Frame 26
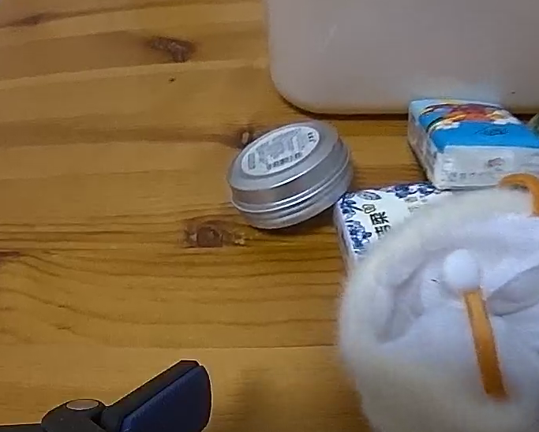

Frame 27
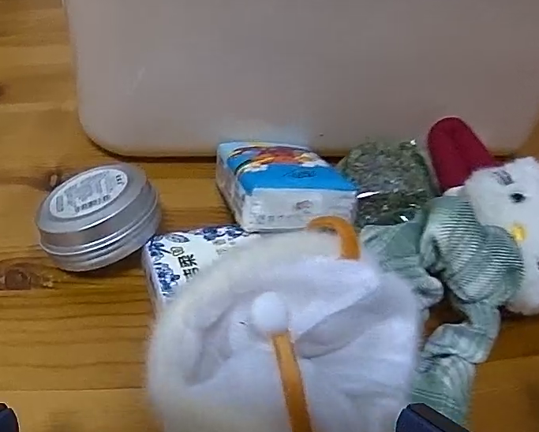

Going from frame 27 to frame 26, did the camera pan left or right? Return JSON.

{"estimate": "left"}

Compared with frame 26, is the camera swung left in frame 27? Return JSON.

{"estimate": "no"}

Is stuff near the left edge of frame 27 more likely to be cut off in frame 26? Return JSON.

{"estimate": "no"}

